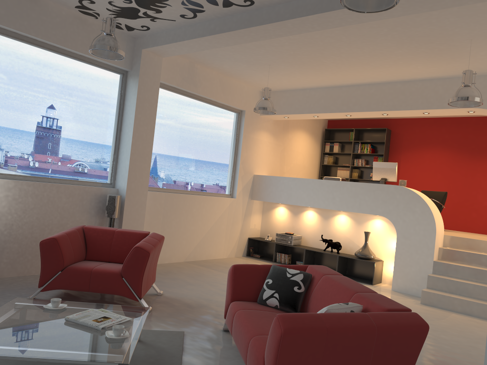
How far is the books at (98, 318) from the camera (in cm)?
312.9
